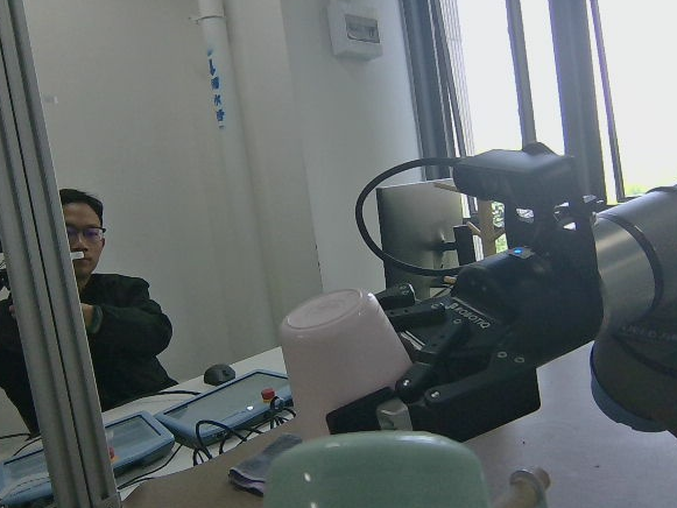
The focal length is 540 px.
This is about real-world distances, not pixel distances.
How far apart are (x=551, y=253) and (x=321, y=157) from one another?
2414 mm

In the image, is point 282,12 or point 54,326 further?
point 282,12

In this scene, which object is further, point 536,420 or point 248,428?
point 248,428

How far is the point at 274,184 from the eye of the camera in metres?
2.712

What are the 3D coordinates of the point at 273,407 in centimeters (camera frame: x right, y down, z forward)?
(-13.7, 32.2, 114.0)

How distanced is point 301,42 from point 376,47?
1.626ft

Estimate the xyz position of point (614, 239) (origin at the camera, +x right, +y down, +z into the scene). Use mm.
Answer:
(166, -9, 326)

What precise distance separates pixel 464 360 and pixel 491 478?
1.280 feet

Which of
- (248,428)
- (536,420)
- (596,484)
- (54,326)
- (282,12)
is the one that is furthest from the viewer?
(282,12)

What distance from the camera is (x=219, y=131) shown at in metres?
2.746

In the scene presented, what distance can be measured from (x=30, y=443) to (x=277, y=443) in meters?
0.728

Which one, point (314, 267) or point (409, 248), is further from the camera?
point (314, 267)

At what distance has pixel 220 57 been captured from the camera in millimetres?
2680

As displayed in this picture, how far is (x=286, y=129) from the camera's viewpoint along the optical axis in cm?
260.9

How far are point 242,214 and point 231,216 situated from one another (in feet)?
0.272

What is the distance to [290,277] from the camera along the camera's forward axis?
9.042ft

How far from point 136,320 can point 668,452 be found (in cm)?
127.3

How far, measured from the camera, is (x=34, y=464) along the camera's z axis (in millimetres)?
1028

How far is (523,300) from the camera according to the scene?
30.4cm

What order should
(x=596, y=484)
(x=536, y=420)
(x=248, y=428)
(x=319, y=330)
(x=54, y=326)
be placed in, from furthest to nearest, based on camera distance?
(x=248, y=428) > (x=536, y=420) > (x=54, y=326) > (x=596, y=484) > (x=319, y=330)

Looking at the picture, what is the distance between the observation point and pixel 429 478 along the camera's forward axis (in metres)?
0.109

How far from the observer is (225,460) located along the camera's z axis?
2.458 ft

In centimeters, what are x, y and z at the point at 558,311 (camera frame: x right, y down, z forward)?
(12.4, 3.2, 30.5)
